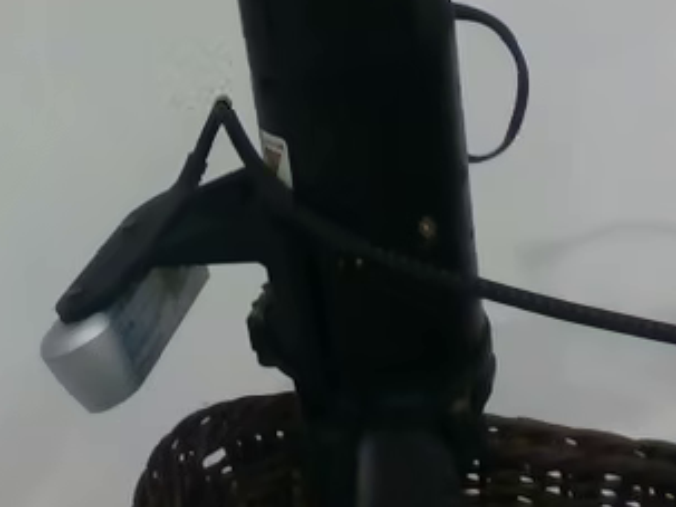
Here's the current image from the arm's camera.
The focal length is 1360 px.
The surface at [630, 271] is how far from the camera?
About 678 millimetres.
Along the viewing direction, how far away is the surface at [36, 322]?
About 711 millimetres.
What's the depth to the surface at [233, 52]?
About 823 millimetres.
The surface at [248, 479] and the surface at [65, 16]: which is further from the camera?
The surface at [65, 16].
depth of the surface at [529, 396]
About 640 millimetres.
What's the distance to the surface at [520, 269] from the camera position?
About 689 millimetres.
